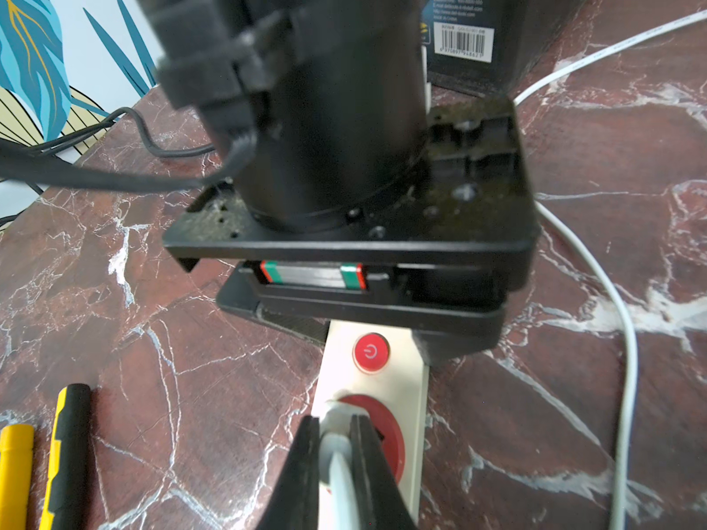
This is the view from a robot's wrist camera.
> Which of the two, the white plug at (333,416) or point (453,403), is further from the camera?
point (453,403)
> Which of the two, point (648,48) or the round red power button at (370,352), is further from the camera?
point (648,48)
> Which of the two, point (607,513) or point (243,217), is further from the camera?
point (607,513)
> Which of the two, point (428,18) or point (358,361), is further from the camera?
point (428,18)
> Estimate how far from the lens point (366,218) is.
7.0 cm
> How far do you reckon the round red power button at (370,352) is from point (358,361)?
0.7 cm
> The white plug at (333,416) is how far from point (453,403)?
7.1 cm
